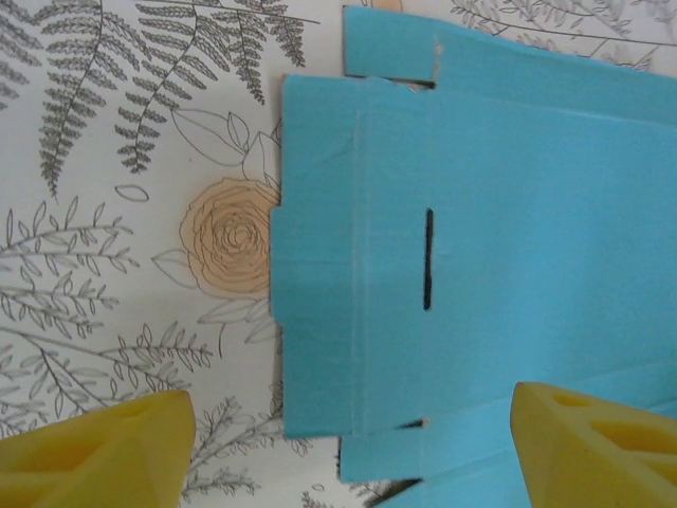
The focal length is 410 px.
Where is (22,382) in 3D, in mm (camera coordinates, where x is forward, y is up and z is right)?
(118, -37, -92)

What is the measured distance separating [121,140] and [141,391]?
0.078 meters

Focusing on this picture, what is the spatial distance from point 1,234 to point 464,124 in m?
0.162

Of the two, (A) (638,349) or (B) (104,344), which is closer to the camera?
(B) (104,344)

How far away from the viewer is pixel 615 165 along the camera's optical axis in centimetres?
20.6

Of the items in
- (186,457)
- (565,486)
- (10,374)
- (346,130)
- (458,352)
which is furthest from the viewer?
(458,352)

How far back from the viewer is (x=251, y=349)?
0.471 ft

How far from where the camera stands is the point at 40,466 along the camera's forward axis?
68 mm

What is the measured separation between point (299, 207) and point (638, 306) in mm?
200

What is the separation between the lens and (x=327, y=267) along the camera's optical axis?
0.151m

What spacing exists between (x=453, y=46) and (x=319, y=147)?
71 millimetres

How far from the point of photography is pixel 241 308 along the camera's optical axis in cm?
14.1

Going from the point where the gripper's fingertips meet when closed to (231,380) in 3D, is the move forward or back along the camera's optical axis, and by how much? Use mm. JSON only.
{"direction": "forward", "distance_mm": 48}

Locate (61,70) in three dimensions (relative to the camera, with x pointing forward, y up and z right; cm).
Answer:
(11.4, 5.1, -7.8)

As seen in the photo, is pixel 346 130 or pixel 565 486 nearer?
pixel 565 486

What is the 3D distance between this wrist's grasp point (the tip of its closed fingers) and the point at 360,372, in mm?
69

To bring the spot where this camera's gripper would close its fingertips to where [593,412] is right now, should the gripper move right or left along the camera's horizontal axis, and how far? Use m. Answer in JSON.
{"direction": "right", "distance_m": 0.044}

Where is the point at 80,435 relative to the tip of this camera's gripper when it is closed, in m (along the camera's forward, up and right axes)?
(-0.021, 0.002, -0.048)

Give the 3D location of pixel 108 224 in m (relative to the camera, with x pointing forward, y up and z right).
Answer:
(0.122, 0.009, -0.070)

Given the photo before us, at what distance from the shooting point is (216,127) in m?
0.131

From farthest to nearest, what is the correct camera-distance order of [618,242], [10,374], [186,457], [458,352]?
1. [618,242]
2. [458,352]
3. [10,374]
4. [186,457]

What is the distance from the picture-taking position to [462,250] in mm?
174

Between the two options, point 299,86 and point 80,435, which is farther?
point 299,86

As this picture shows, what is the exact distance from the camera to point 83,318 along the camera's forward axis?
0.401 ft

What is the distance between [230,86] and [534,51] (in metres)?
0.134

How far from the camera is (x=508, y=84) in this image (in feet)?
0.576
